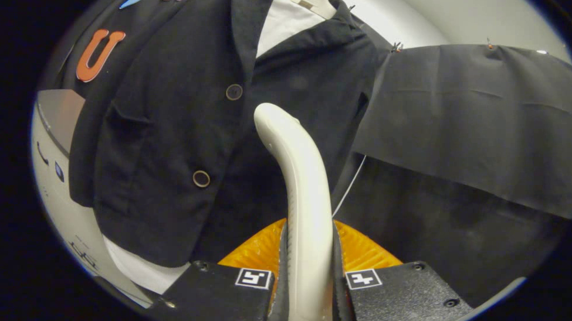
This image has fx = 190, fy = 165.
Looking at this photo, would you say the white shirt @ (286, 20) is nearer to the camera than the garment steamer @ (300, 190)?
no
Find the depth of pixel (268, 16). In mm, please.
206mm
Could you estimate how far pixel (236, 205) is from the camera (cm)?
23.7cm
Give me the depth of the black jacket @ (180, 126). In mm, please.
190mm
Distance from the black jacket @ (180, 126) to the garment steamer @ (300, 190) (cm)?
16.0cm
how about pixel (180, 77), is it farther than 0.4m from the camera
no
